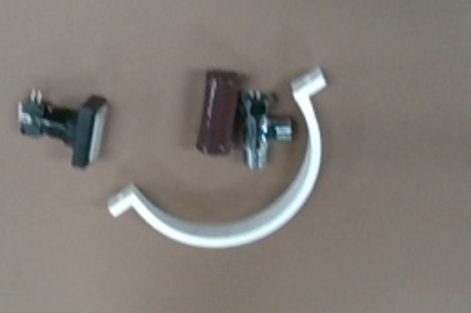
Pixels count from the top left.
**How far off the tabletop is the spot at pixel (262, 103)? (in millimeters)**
~16 mm

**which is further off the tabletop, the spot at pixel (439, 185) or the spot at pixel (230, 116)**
the spot at pixel (230, 116)

